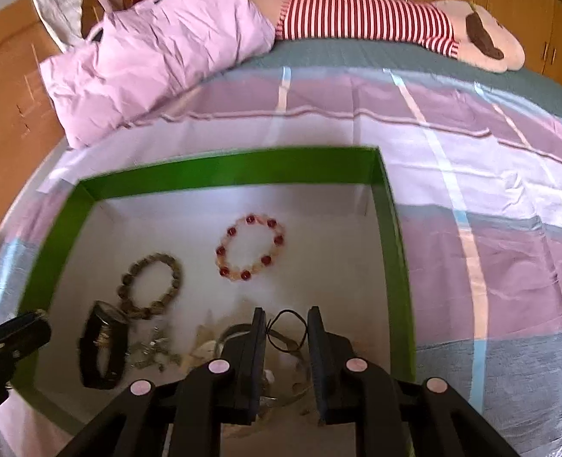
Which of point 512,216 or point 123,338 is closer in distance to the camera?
point 123,338

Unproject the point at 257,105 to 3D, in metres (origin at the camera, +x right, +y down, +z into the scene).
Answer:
(-0.037, -0.187, 0.372)

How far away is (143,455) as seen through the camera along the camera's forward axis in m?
0.040

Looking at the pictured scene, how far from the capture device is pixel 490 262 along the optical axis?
172mm

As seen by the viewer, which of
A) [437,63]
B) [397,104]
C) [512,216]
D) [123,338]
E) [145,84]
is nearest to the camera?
[123,338]

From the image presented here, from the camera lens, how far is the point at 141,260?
0.219 meters

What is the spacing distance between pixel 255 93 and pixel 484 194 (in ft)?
1.205

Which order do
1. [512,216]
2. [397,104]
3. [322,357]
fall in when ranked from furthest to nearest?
[397,104] > [512,216] > [322,357]

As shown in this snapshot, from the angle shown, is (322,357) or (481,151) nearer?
(322,357)

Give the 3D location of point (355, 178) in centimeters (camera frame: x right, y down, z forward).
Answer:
(5.4, -3.7, 18.6)

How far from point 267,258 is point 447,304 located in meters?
0.142

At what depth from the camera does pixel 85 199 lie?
0.217 meters

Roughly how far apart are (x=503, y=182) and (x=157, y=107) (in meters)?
0.583

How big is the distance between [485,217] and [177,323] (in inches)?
11.42

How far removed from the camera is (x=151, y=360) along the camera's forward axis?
6.31 inches

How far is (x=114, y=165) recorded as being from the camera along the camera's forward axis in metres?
0.346

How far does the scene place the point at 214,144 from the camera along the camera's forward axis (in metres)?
0.323

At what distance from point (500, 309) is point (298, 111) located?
0.335 meters

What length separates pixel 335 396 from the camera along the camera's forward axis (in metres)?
0.065

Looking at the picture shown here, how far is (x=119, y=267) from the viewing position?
8.86 inches

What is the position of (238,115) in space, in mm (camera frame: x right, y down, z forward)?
(-63, -168, 364)

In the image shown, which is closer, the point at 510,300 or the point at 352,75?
the point at 510,300

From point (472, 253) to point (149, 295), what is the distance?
0.278 m
